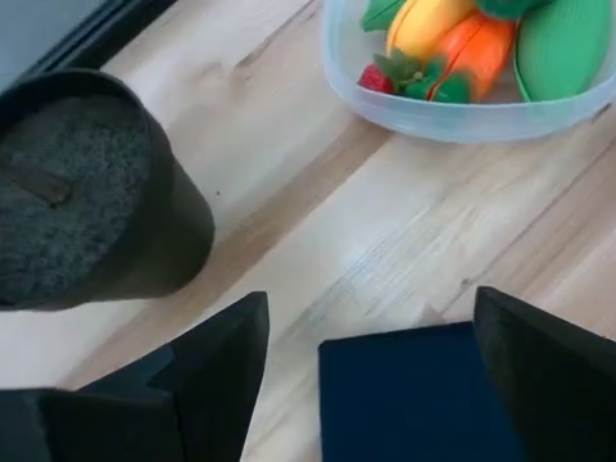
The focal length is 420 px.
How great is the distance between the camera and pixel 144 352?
0.27 m

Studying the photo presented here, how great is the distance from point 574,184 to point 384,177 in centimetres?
10.9

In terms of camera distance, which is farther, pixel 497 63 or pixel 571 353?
pixel 497 63

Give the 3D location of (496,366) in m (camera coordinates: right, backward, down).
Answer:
(0.042, -0.091, 0.031)

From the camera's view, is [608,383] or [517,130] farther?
[517,130]

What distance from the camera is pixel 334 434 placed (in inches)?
8.32

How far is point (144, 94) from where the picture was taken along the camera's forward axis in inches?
13.13

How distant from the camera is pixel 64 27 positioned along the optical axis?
0.39 metres

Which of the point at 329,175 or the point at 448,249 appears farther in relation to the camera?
the point at 329,175

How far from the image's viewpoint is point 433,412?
20.7 cm

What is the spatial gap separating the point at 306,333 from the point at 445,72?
16.7 centimetres

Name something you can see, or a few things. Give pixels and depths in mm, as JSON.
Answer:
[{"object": "dark folded cloth", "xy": [415, 393], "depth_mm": 212}, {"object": "dark pot", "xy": [57, 193], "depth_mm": 205}]

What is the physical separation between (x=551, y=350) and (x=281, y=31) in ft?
1.01

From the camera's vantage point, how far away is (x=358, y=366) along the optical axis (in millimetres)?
222

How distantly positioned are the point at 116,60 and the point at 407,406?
0.34 m

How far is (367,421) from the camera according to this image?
21.1 centimetres

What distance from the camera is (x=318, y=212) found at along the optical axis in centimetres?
26.6

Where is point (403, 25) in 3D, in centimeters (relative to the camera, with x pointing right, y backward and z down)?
(5.8, -24.8, -12.4)
